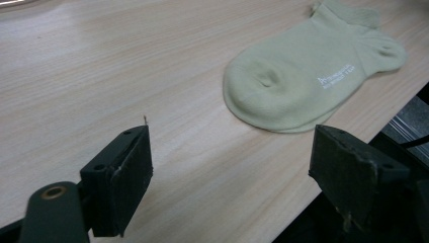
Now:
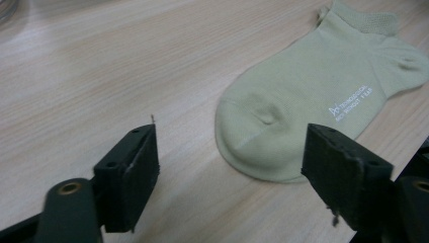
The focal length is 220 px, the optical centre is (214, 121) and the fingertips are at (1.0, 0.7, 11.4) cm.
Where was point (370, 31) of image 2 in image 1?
[355, 23]
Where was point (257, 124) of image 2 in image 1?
[258, 85]
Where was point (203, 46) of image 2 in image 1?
[214, 25]
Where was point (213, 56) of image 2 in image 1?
[222, 33]
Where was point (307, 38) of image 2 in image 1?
[301, 25]
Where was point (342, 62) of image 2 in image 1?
[330, 45]
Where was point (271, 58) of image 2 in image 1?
[271, 38]
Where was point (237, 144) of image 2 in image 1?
[241, 96]
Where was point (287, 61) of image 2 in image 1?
[284, 41]
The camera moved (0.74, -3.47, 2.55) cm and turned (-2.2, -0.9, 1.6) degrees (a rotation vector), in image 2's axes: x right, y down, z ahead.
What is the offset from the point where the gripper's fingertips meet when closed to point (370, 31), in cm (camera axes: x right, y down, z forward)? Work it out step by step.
Same point in image 1: (355, 23)
Lens distortion: small
Corrected for the turn = (355, 23) rotated by (2.2, 0.9, -1.6) degrees = (360, 8)
Parallax in y = 8 - 31 = -23 px
Pixels from centre = 8 - 121 = -113 px
Depth = (focal length · move down - pixels from centre · move ahead) / parallax = (220 · (-3.47) - (-113) · 2.55) / (-23) = (-763.4 - (-288.15)) / (-23) = -475.25 / (-23) = 20.7 cm
Right of the camera = (x - centre x) · depth / focal length = (370 - 214) · 20.7 / 220 = 14.7 cm
Down from the camera = (y - centre y) · depth / focal length = (31 - 121) · 20.7 / 220 = -8.5 cm
Offset = (right, down, depth) - fingertips = (14.7, -8.5, 20.7) - (1.0, 0.7, 11.4) = (13.7, -9.2, 9.3) cm
If I closed now, would that point be between the fingertips? no
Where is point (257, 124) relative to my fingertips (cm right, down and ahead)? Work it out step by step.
Same point in image 1: (258, 85)
Lens distortion: small
Corrected for the turn = (258, 85) rotated by (2.2, 0.9, -1.6) degrees = (261, 75)
Parallax in y = 75 - 124 = -49 px
Pixels from centre = 75 - 121 = -46 px
Depth = (focal length · move down - pixels from centre · move ahead) / parallax = (220 · (-3.47) - (-46) · 2.55) / (-49) = (-763.4 - (-117.3)) / (-49) = -646.1 / (-49) = 13.2 cm
Right of the camera = (x - centre x) · depth / focal length = (257 - 214) · 13.2 / 220 = 2.6 cm
Down from the camera = (y - centre y) · depth / focal length = (124 - 121) · 13.2 / 220 = 0.2 cm
Offset = (right, down, depth) - fingertips = (2.6, 0.2, 13.2) - (1.0, 0.7, 11.4) = (1.6, -0.5, 1.8) cm
If I closed now, would that point be between the fingertips? no
